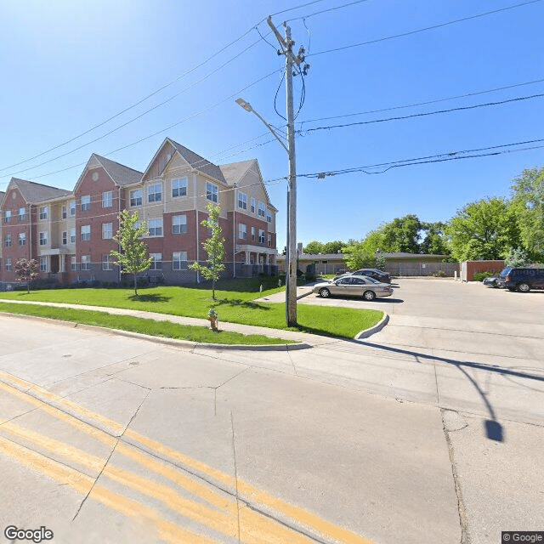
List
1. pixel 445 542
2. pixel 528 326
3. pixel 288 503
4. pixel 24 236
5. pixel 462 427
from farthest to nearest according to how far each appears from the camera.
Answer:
1. pixel 24 236
2. pixel 528 326
3. pixel 462 427
4. pixel 288 503
5. pixel 445 542

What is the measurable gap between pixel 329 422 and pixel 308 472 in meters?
1.13

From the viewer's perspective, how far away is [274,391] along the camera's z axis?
5223mm

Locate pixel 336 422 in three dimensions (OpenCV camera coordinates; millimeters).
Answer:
(933, 2181, 4184)

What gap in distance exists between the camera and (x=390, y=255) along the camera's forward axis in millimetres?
51188

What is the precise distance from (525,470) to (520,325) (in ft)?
32.7

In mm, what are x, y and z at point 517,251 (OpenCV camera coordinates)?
(28303, -2404, 33219)

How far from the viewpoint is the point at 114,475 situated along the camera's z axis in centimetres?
303

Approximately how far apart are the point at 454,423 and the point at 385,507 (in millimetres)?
2236

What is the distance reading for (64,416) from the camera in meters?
4.26

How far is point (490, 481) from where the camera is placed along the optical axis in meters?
2.97

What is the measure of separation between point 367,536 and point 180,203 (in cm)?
2594

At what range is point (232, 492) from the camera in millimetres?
2814

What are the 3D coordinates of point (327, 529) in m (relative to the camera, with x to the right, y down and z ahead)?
(0.47, 2.15, 2.40)

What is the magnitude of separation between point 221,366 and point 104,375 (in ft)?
7.77

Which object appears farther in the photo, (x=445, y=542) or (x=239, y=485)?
(x=239, y=485)

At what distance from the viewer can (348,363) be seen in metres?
6.89

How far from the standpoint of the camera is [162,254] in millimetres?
26297

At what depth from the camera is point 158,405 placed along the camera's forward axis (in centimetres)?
461

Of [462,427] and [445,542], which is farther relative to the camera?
[462,427]

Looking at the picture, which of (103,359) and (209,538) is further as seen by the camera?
(103,359)

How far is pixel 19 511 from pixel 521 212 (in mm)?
50064

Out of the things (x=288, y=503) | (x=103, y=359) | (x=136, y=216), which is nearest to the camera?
(x=288, y=503)
